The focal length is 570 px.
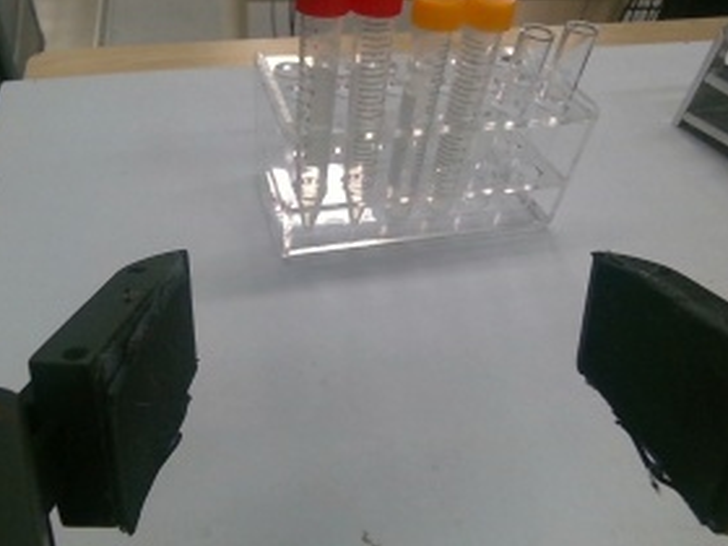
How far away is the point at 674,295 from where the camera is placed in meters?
0.08

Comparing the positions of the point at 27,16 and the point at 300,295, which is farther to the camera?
the point at 27,16

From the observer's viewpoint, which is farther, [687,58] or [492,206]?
[687,58]

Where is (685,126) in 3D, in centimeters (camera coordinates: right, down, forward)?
(23.7, -10.9, 43.2)

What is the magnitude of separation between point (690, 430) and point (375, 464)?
0.14 metres

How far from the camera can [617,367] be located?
0.309 ft

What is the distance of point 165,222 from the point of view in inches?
11.59

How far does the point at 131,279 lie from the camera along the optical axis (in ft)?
0.27

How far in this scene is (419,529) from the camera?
19.4cm

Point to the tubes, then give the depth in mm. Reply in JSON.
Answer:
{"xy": [425, 84], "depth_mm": 246}

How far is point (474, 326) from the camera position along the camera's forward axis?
0.873ft

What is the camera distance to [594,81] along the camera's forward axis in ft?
1.57

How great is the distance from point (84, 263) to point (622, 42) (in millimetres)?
573

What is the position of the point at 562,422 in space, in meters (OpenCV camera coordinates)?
(0.080, 0.061, 0.233)

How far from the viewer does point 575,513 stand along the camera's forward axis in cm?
20.5

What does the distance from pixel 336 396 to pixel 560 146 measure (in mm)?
166

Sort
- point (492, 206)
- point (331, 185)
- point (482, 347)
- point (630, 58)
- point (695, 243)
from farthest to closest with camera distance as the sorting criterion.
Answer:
point (630, 58) > point (695, 243) > point (492, 206) > point (331, 185) > point (482, 347)

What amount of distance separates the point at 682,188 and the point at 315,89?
26.3 centimetres
